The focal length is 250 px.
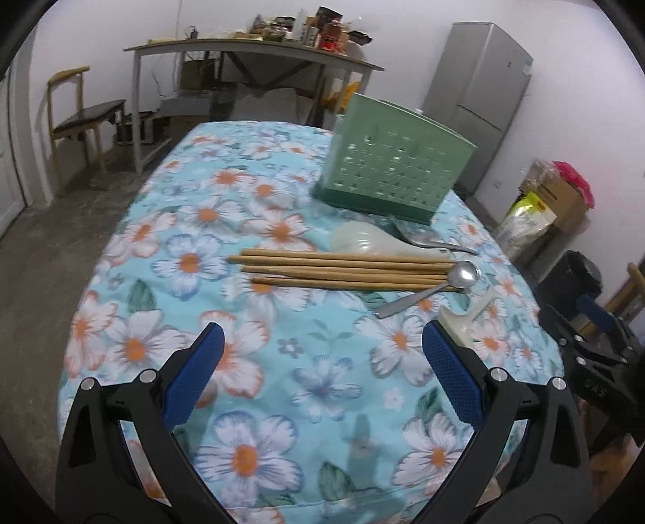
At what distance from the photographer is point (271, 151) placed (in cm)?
34.7

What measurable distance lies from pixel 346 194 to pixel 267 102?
1.33 meters

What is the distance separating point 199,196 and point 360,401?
244 mm

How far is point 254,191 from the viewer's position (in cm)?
25.3

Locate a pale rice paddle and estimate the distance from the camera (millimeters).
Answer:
(375,242), 254 millimeters

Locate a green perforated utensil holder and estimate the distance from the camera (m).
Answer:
[393,172], 0.284 m

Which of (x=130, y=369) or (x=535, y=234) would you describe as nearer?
(x=130, y=369)

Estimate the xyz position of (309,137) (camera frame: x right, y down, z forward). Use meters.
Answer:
(-0.027, -0.229, 0.440)

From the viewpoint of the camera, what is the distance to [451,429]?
0.443 ft

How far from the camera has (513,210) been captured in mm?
1243

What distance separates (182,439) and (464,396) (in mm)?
147

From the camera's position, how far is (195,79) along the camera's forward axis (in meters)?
1.24

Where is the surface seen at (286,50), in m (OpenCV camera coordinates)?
(-0.152, -0.834, 0.735)

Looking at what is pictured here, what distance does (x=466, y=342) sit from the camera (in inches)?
7.67

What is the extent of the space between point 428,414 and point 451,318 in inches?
3.83

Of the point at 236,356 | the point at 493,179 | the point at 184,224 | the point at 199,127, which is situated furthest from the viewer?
the point at 493,179

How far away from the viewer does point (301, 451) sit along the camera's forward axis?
0.368 feet

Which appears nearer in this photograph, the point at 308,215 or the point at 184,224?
the point at 184,224

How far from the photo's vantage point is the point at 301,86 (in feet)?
5.25

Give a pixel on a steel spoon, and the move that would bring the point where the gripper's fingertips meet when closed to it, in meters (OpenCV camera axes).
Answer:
(435, 288), offset (0.119, -0.001, 0.112)

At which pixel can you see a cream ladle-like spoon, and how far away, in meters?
[464,319], 0.216 meters
